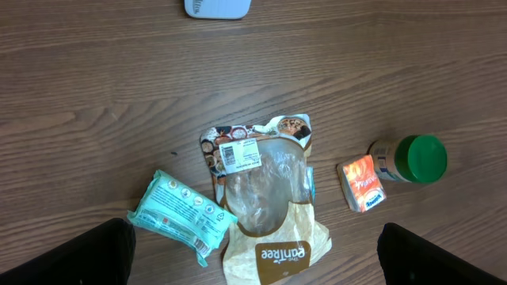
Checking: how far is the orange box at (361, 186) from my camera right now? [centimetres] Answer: roughly 38.0 centimetres
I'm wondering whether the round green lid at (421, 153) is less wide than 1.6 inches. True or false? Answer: false
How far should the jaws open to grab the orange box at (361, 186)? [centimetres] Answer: roughly 5.6 centimetres
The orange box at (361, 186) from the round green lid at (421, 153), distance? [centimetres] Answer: roughly 9.1 centimetres
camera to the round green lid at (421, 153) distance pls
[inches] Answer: roughly 13.5 inches
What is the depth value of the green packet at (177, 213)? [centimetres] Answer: roughly 32.0 centimetres
